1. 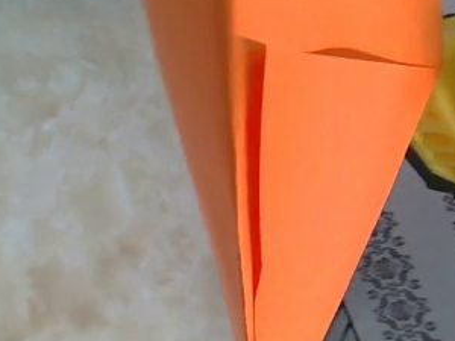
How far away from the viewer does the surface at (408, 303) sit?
0.758 m
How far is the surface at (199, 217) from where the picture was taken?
0.545 m
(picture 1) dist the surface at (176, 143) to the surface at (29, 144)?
0.181 m
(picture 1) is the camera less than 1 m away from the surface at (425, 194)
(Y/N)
Y
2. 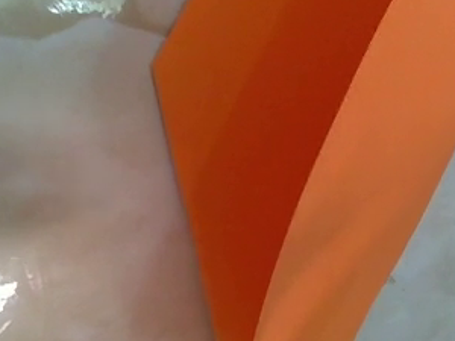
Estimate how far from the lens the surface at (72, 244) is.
0.124 m
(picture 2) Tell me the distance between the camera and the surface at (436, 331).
0.211 m
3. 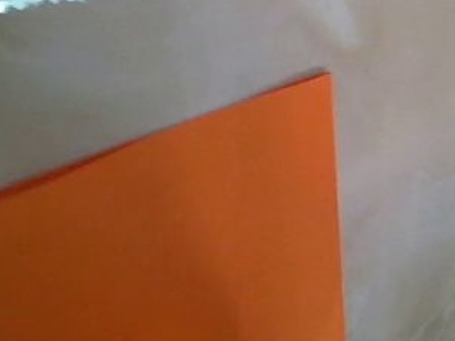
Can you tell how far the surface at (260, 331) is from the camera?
0.094 m
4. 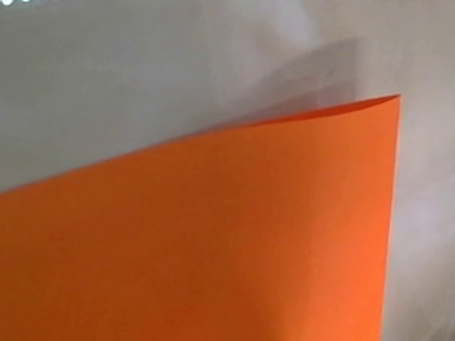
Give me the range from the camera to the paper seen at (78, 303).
0.070 m
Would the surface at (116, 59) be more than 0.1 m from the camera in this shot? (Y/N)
N
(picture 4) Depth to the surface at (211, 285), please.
0.081 m
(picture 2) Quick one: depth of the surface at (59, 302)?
0.127 m
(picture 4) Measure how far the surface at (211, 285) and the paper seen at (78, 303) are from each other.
0.019 m
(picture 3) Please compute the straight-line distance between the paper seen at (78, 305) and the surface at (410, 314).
0.082 m
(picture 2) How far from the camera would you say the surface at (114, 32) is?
0.115 m
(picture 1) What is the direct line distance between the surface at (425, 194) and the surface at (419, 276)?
0.108 m
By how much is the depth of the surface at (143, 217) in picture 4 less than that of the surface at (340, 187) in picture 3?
0.028 m
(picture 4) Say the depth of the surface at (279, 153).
0.081 m
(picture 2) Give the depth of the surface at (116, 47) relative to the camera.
0.116 m
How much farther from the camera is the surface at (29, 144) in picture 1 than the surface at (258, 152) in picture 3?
0.307 m
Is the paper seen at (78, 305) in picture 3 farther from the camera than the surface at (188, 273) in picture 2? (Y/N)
N
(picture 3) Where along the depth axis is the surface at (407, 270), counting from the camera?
0.122 m
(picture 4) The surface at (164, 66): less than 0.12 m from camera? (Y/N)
Y
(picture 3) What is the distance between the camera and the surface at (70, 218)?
0.069 m
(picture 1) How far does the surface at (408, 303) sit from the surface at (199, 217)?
0.359 m
